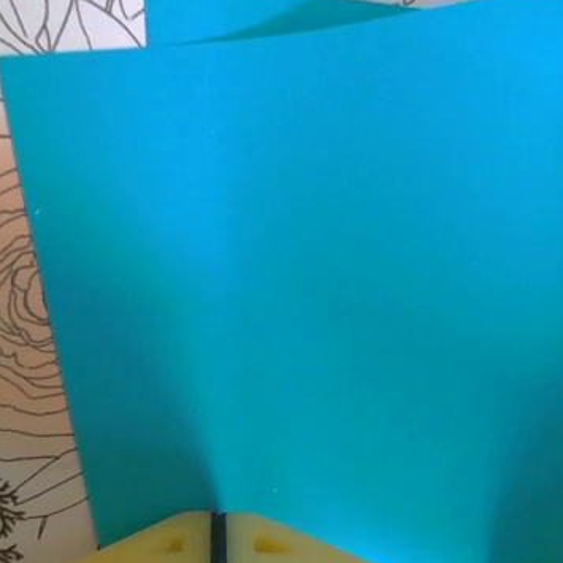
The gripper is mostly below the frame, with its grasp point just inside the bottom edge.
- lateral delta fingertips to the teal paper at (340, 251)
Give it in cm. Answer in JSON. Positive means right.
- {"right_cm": 1.8}
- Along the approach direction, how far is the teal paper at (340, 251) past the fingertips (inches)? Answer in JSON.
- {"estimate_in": 0.7}
